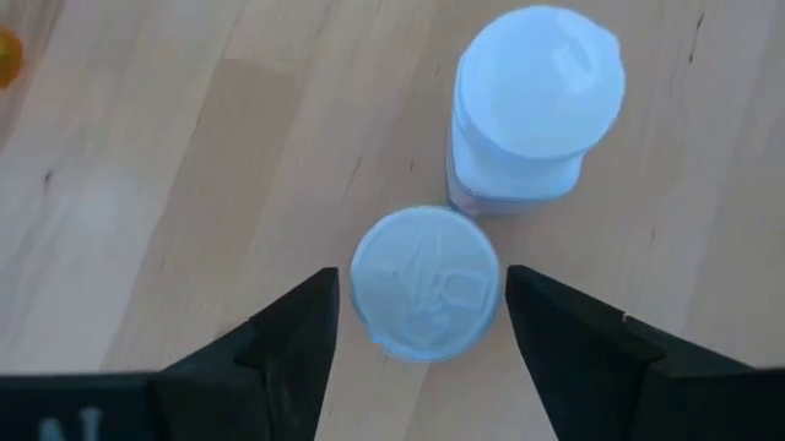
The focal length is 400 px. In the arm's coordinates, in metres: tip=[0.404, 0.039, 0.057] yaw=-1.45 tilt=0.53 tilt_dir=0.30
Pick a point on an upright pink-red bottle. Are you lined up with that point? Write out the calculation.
Upright pink-red bottle: at (426, 282)
Spot straight below the gripper: (429, 287)
Gap right in the picture ≈ 0.000 m
Gap up in the picture ≈ 0.001 m
Picture right, in the arm's axes = (cos(yaw), sin(yaw)) = (cos(-1.45), sin(-1.45)) = (0.121, -0.993)
Picture up, in the arm's axes = (-sin(yaw), cos(yaw)) = (0.993, 0.121)
Move = gap right × picture right + gap up × picture up = 0.000 × (0.121, -0.993) + 0.001 × (0.993, 0.121) = (0.001, 0.000) m
Target = tip + move = (0.404, 0.039) + (0.001, 0.000) = (0.405, 0.039) m
Length of the move = √(0.001² + 0.000²) = 0.001 m
Lined up (within 0.02 m)? 0.001 < 0.02, so yes
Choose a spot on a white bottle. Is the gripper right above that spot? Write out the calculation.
White bottle: at (530, 103)
Spot straight below the gripper: (429, 287)
Gap right in the picture ≈ 0.024 m
Gap up in the picture ≈ 0.041 m
Picture right, in the arm's axes = (cos(yaw), sin(yaw)) = (cos(-1.45), sin(-1.45)) = (0.121, -0.993)
Picture up, in the arm's axes = (-sin(yaw), cos(yaw)) = (0.993, 0.121)
Move = gap right × picture right + gap up × picture up = 0.024 × (0.121, -0.993) + 0.041 × (0.993, 0.121) = (0.044, -0.019) m
Target = tip + move = (0.404, 0.039) + (0.044, -0.019) = (0.448, 0.020) m
Length of the move = √(0.044² + (-0.019)²) = 0.048 m
Lined up (within 0.02 m)? 0.048 ≥ 0.02, so no
